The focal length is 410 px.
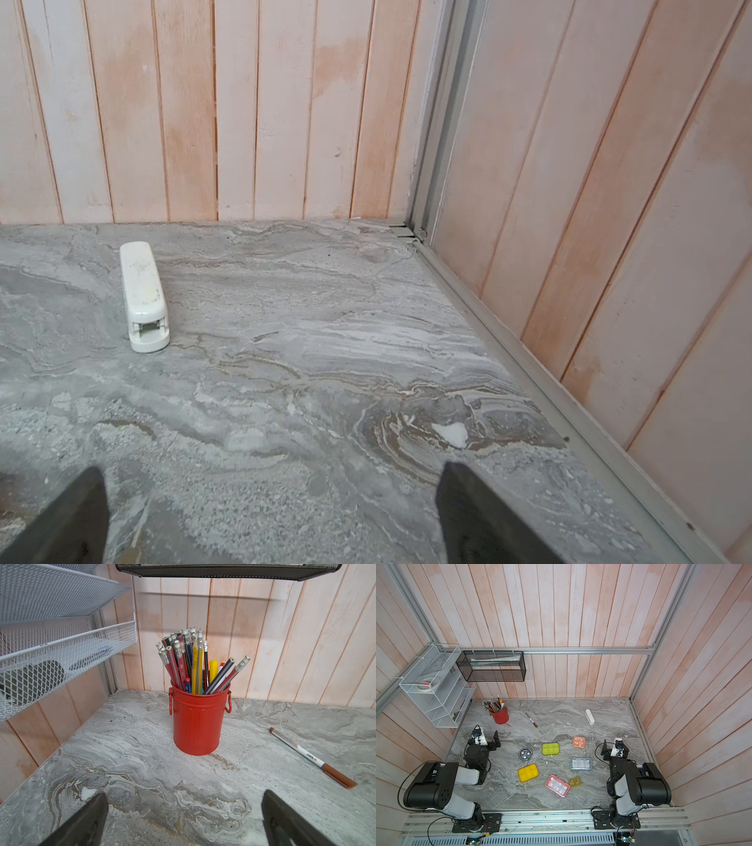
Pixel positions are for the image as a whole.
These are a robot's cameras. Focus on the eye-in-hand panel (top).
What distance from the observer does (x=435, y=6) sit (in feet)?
1.61

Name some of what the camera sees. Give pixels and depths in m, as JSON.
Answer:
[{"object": "white oblong bar", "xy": [146, 295], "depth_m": 0.283}]

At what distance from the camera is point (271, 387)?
29.0cm

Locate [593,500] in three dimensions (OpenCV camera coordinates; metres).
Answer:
(0.117, 0.114, 0.275)

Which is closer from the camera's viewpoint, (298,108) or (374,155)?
(298,108)

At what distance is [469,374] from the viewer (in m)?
0.34

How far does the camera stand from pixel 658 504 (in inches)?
12.82

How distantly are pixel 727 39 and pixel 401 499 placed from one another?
32.9 cm

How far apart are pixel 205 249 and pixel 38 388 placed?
8.76 inches

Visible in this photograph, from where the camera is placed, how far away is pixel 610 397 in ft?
1.27

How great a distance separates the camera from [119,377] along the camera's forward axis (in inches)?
10.49

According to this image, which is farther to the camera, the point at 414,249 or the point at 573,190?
the point at 414,249

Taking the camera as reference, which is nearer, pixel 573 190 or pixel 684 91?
pixel 684 91

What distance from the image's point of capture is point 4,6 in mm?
341

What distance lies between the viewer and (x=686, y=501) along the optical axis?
338 mm

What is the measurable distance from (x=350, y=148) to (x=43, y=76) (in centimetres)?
37.7

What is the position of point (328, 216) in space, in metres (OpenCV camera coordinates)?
(-0.071, -0.087, 0.567)

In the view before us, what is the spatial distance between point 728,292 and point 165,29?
527mm
